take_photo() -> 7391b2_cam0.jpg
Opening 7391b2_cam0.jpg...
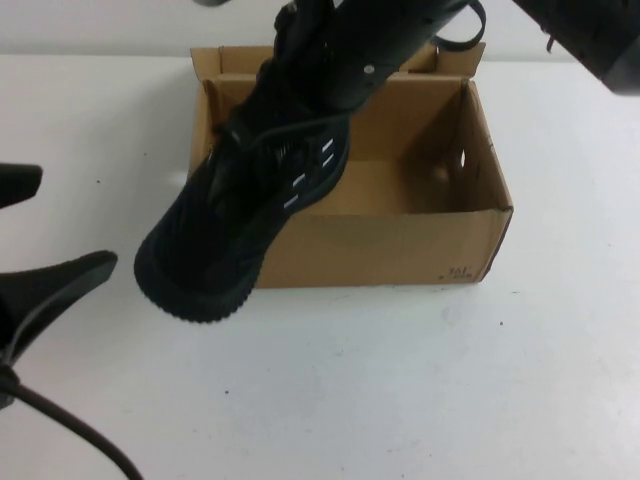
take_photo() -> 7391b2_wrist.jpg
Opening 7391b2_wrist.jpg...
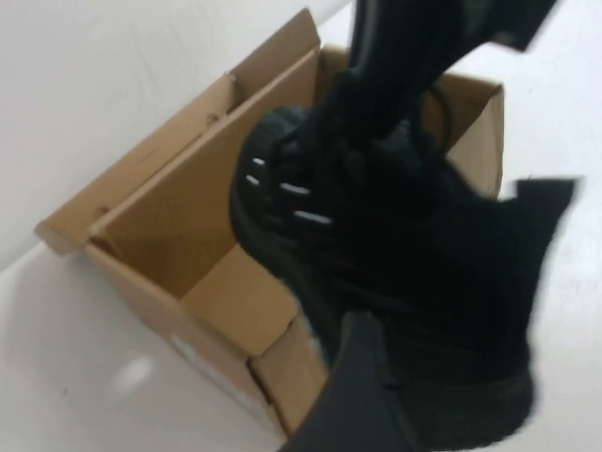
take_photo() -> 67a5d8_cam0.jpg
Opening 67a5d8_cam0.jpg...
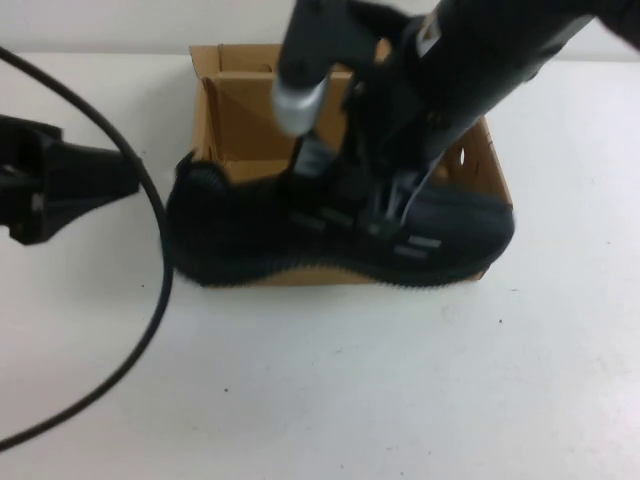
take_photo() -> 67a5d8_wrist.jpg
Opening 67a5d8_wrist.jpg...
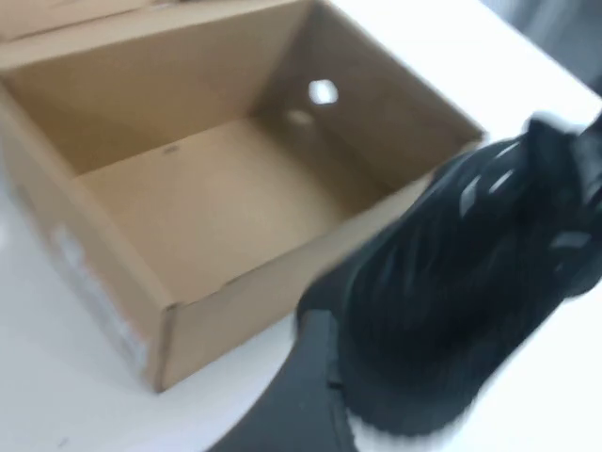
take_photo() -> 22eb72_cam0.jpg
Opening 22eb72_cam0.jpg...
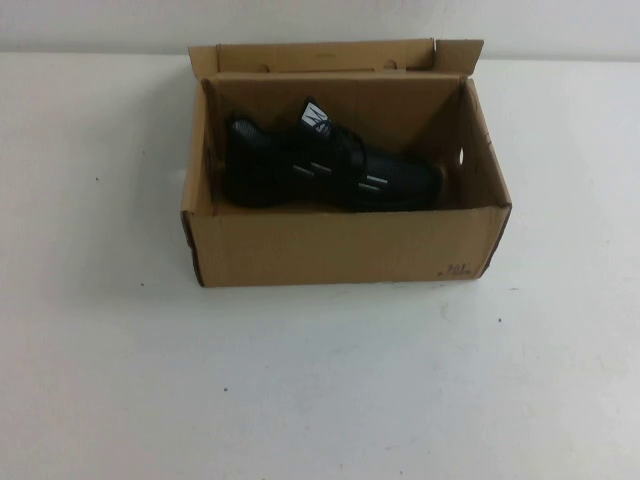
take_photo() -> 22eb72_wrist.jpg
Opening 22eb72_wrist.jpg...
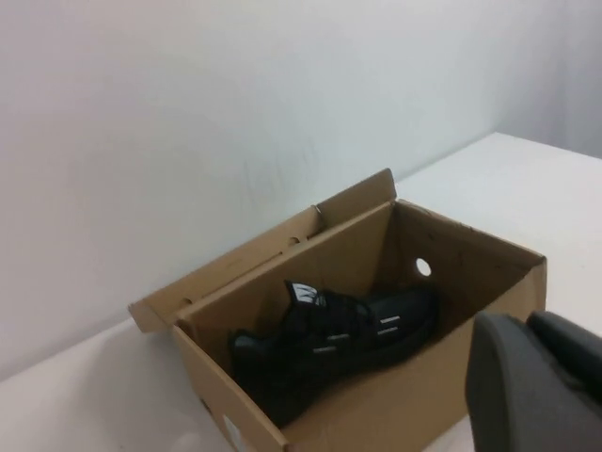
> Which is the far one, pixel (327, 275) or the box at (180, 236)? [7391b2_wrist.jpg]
The box at (180, 236)
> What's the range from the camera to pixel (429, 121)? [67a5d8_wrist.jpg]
~51.0 cm
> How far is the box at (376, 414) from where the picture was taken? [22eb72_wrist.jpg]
~47.7 cm
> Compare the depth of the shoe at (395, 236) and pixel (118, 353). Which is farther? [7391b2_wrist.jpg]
Pixel (118, 353)
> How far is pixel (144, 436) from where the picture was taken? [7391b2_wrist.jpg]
~49.4 cm
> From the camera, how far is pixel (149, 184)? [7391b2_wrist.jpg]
~52.4 cm
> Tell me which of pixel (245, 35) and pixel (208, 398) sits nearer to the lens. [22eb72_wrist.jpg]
Pixel (208, 398)
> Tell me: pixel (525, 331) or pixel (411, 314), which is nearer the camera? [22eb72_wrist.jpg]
Pixel (525, 331)
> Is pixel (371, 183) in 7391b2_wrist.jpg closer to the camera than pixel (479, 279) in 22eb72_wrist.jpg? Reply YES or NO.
YES
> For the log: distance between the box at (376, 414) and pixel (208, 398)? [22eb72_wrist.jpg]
~18.9 cm
